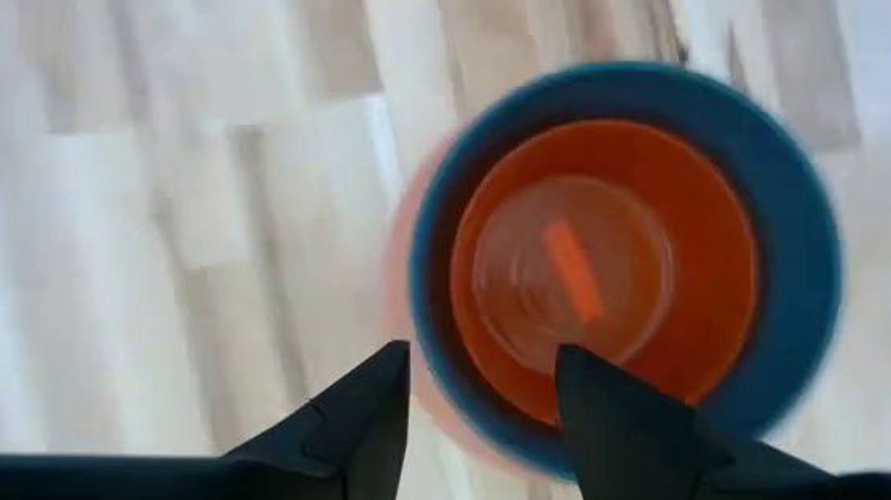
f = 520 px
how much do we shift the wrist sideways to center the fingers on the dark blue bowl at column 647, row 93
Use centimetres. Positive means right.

9.7

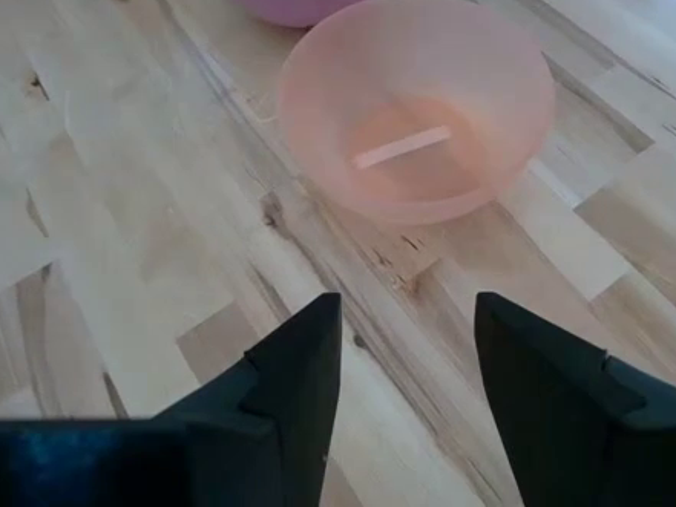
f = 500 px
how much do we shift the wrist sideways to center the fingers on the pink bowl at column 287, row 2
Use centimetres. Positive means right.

-7.1

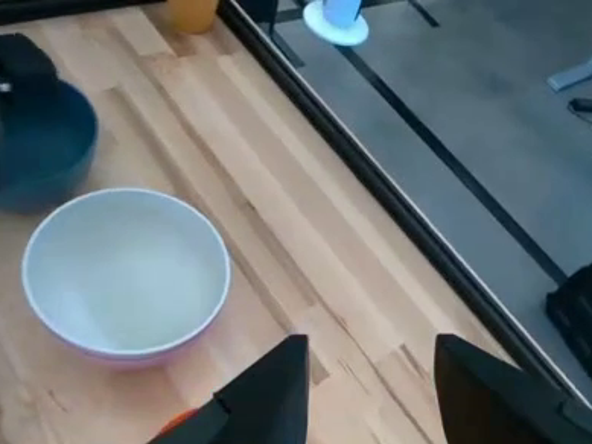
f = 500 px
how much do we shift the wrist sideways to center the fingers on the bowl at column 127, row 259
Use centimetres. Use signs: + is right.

-19.0

